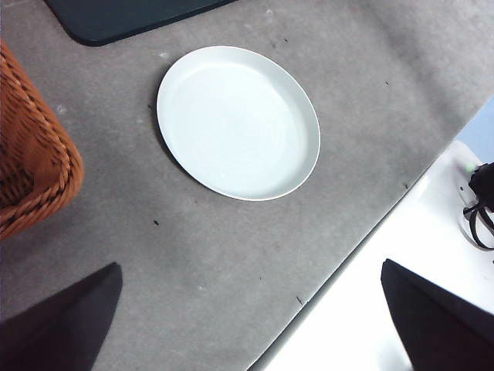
(1) In this image, is the plate narrower than 0.3 m?
Options: No | Yes
Solution: Yes
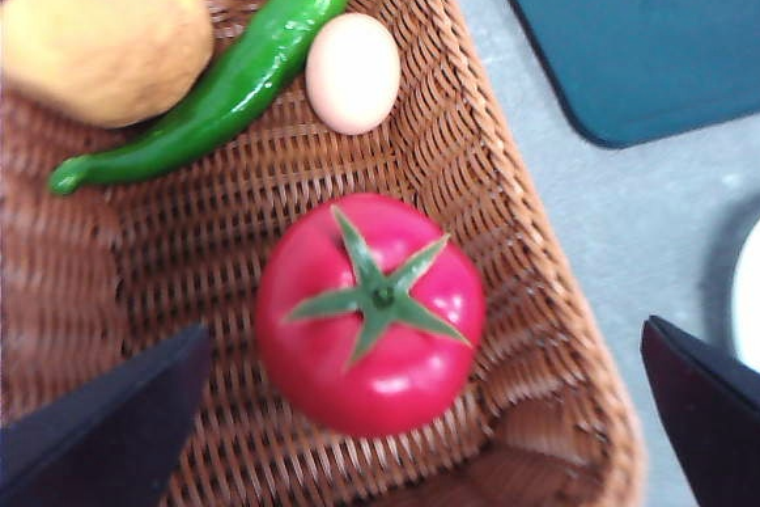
(2) In this image, is the tomato narrower than 0.2 m?
Options: Yes | No
Solution: Yes
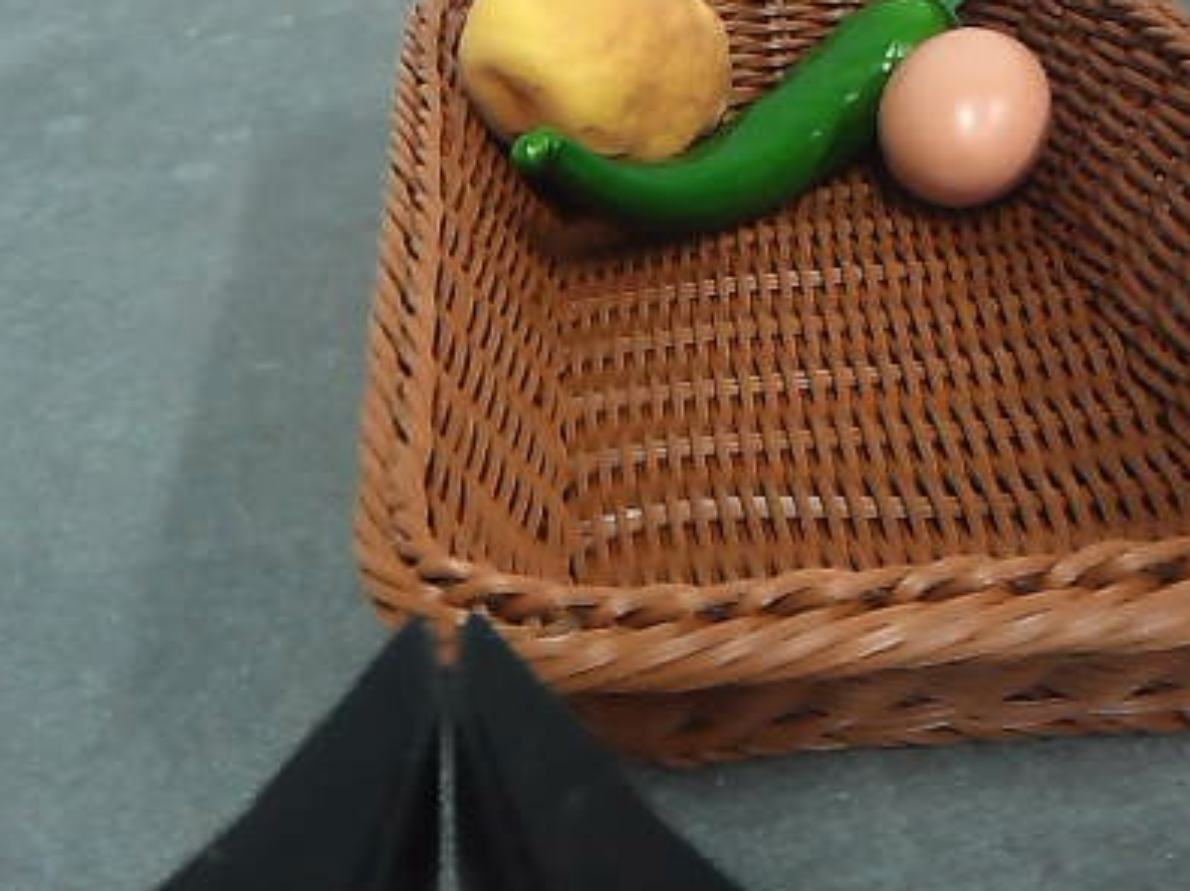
(3) In this image, is the egg narrower than 0.02 m?
Options: Yes | No
Solution: No
